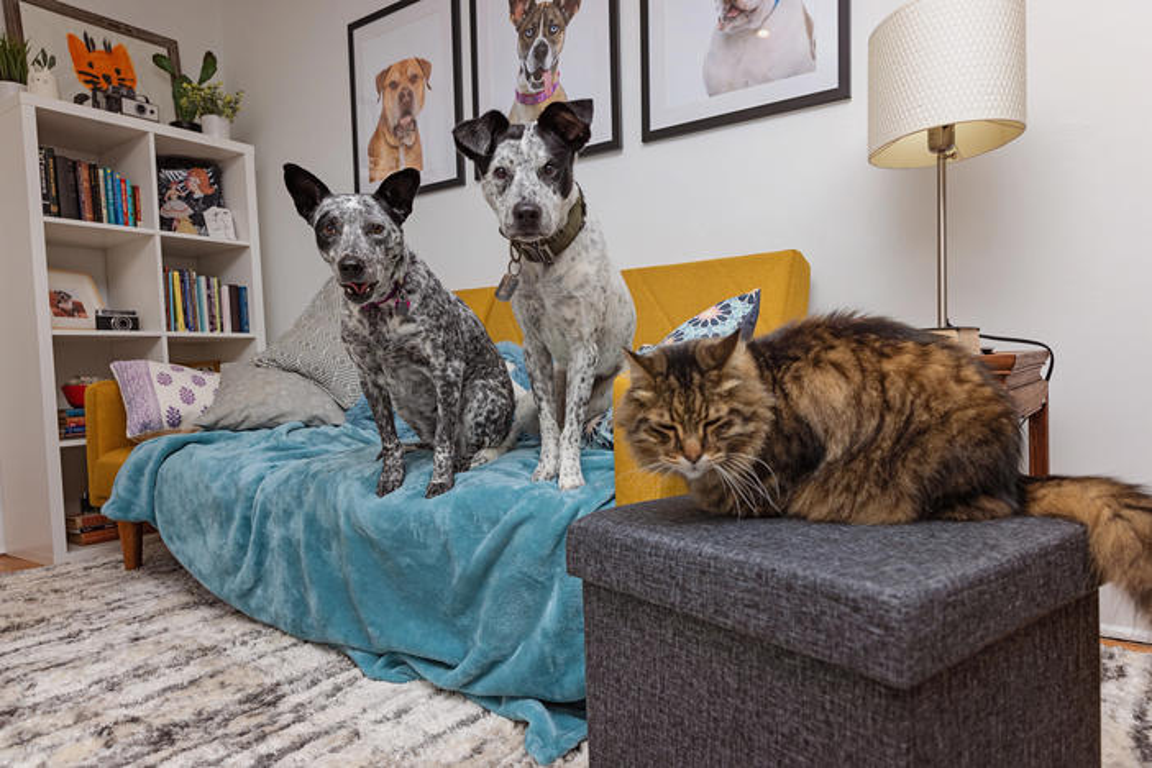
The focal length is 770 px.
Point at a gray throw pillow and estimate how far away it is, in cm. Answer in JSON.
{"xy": [268, 401], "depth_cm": 198.3}
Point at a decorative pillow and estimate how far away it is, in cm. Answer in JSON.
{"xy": [686, 332], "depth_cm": 129.7}
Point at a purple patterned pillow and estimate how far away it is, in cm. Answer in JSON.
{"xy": [163, 396], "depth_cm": 199.0}
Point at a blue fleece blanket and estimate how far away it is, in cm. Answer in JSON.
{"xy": [384, 562], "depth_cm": 133.6}
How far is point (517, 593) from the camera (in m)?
1.200
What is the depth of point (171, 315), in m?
2.498
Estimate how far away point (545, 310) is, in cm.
133.8
